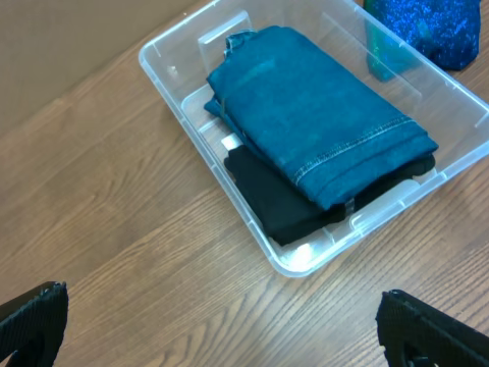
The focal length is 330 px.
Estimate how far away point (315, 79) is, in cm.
45.4
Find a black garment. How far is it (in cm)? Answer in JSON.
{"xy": [290, 215], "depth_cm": 40.6}
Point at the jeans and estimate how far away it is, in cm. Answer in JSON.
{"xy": [309, 117], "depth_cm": 42.6}
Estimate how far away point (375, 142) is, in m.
0.383
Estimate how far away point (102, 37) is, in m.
0.636
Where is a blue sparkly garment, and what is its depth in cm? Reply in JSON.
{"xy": [435, 24], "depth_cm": 48.8}
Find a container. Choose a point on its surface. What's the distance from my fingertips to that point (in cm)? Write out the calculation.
Where the fingertips would meet: at (222, 301), depth ~ 9.5 cm
Container: at (179, 56), depth ~ 51.1 cm
Forward = object depth - fingertip depth = 51.1 - 9.5 = 41.6 cm
Right of the fingertips ~ -7.0 cm
Down from the fingertips ~ -23.2 cm
Distance = sqrt(forward**2 + right**2 + down**2) = sqrt(41.6**2 + (-7.0)**2 + (-23.2)**2) = 48.1 cm
